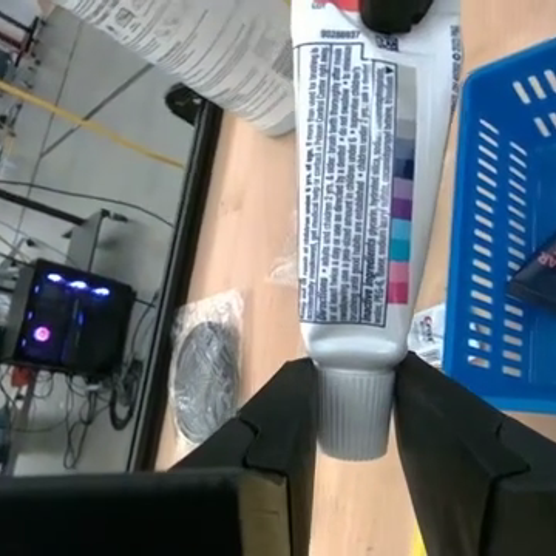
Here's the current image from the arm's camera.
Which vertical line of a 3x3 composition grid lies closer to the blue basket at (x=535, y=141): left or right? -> right
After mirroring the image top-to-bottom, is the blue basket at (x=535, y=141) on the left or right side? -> right
